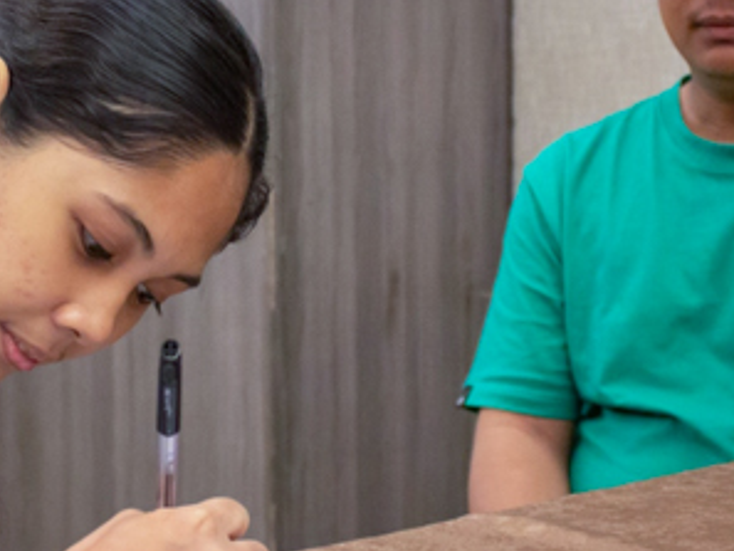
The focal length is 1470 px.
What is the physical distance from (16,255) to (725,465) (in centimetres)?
60

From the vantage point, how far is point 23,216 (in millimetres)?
887

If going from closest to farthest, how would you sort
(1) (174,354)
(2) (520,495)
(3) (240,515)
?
(3) (240,515) → (1) (174,354) → (2) (520,495)

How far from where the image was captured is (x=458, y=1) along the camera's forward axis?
7.91 feet

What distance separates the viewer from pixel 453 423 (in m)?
2.52

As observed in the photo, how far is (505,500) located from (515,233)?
1.05 feet

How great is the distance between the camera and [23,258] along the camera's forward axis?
0.89 meters

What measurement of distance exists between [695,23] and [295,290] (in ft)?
2.69

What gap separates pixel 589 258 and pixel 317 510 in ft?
2.66

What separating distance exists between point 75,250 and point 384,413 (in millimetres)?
1545

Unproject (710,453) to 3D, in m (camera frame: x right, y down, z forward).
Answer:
(0.36, 0.19, 1.59)

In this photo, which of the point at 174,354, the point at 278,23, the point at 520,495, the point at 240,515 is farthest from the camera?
the point at 278,23

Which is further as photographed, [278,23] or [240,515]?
[278,23]

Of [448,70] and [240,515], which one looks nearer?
[240,515]

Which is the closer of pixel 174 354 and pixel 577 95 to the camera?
pixel 174 354

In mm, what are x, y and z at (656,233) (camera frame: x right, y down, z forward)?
(318, -47, 1665)

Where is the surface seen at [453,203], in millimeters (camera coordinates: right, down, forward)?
(142, -119, 2458)

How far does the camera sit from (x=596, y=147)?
1.76m

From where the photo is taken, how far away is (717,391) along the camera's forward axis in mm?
1608

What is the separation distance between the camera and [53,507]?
2.62 metres

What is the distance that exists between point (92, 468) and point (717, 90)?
134 cm

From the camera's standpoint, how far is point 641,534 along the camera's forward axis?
3.16ft

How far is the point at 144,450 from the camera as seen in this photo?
2.47 m
